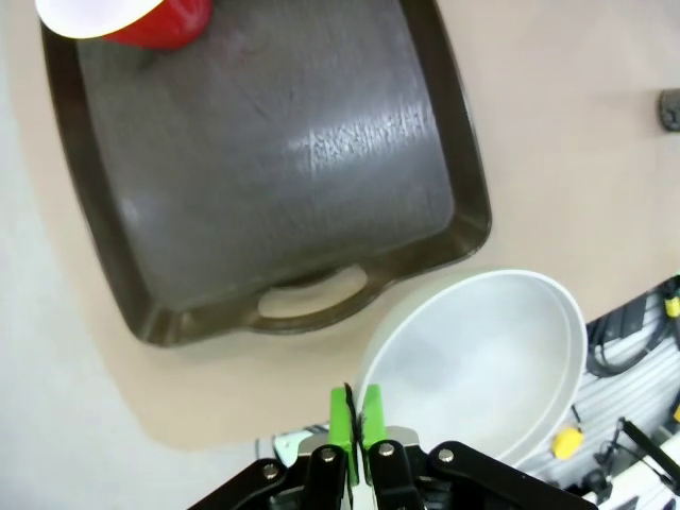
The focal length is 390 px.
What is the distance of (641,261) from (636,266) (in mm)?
11

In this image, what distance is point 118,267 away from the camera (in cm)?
25.9

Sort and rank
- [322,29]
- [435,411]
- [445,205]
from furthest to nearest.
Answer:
[445,205], [322,29], [435,411]

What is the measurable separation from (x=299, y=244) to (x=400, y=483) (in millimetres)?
214

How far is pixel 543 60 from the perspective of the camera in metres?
0.28

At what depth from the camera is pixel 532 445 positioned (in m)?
0.16

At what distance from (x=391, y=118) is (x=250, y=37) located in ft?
0.39

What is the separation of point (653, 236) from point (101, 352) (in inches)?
24.96

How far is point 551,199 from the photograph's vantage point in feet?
1.06

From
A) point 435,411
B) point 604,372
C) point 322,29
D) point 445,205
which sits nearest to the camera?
point 435,411

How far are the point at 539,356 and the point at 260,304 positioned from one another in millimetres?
200

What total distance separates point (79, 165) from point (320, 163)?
0.584 feet

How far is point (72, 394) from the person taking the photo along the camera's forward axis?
1.003 feet

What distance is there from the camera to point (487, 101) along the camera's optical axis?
0.929ft

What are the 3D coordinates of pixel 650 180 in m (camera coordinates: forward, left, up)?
(0.350, -0.392, 0.102)

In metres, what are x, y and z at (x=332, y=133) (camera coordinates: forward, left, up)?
(0.263, 0.000, 0.092)

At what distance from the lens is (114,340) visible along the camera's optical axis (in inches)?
11.04

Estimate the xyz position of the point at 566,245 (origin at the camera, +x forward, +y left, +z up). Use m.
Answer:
(0.344, -0.240, 0.018)

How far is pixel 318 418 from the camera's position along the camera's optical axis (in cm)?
33.8

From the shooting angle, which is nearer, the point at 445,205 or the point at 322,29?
the point at 322,29

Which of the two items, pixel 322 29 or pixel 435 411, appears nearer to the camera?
pixel 435 411

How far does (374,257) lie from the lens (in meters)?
0.30

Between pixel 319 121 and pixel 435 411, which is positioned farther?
pixel 319 121
